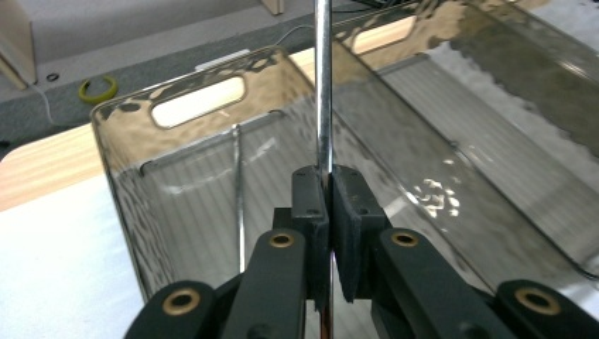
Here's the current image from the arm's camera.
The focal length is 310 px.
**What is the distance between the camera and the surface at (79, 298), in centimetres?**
21.4cm

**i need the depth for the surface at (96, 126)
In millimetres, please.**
213mm

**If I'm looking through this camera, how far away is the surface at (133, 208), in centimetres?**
19.9cm

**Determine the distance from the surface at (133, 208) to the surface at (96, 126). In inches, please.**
2.6in

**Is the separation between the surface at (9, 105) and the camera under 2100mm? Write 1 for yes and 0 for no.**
1

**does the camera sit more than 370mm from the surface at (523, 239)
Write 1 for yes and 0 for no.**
0

